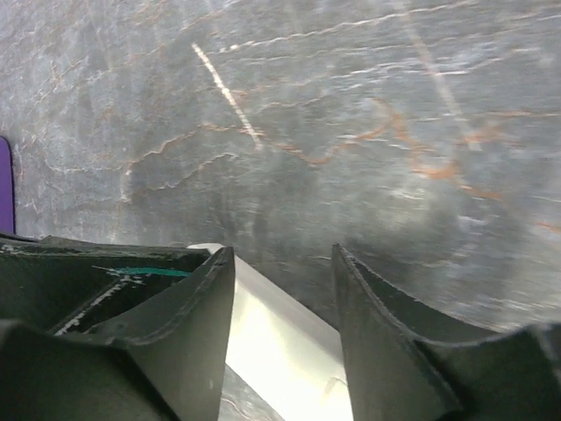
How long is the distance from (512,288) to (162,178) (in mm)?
175

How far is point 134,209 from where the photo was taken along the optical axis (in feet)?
0.755

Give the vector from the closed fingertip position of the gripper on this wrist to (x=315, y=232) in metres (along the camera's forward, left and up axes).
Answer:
(0.010, -0.013, 0.008)

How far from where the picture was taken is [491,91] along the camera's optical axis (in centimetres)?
11.9

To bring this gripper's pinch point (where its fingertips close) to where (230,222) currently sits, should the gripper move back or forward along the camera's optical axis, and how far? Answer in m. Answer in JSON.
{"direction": "forward", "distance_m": 0.037}

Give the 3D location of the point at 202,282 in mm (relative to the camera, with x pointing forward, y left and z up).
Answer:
(104, 21, -20)

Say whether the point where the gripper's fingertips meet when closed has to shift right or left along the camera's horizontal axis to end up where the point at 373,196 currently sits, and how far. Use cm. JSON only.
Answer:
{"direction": "right", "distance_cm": 3.4}

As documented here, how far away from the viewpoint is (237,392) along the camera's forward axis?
0.625ft

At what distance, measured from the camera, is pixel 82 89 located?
255 millimetres

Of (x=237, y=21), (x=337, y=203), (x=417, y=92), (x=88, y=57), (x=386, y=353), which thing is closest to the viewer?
(x=386, y=353)

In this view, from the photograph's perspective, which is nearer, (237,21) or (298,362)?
(298,362)

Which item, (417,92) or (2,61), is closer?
(417,92)

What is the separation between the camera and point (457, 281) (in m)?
0.129

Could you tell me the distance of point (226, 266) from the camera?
0.126 meters

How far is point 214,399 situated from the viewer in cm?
10.8

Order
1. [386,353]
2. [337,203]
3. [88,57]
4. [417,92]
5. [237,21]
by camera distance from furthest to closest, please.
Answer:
[88,57], [237,21], [337,203], [417,92], [386,353]

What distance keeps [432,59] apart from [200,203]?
4.96 inches

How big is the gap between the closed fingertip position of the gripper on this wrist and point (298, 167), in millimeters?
38

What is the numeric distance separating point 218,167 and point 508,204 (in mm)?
126

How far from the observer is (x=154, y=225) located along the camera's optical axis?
220mm

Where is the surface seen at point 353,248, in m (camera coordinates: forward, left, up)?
(0.150, -0.029, -0.015)

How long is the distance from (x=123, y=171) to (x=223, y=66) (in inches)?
3.83

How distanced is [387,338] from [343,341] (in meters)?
0.060

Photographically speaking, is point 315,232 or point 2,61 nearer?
point 315,232

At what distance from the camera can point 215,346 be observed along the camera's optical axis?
109mm

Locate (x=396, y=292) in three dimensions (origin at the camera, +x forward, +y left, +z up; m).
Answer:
(0.096, -0.030, -0.021)
